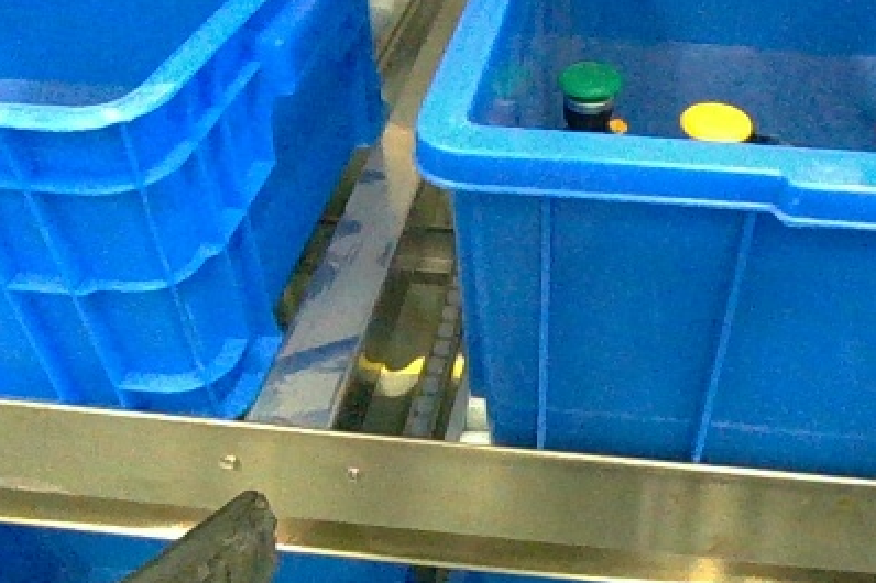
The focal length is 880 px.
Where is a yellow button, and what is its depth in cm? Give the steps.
Position in the image: (709, 122)
Opposite edges: (681, 122), (751, 122)
Size in the image = 751 − 681 = 70 px
Physical size ≈ 4.5 cm
Distance from the camera = focal length × physical size / size in the image = 880 × 4.5 / 70 = 56.6 cm
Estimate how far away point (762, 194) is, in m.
0.273
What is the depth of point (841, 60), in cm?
79.0
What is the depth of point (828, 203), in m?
0.270
